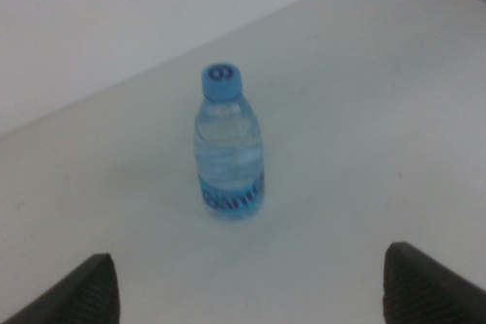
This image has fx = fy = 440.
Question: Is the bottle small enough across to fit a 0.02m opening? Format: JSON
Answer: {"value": false}

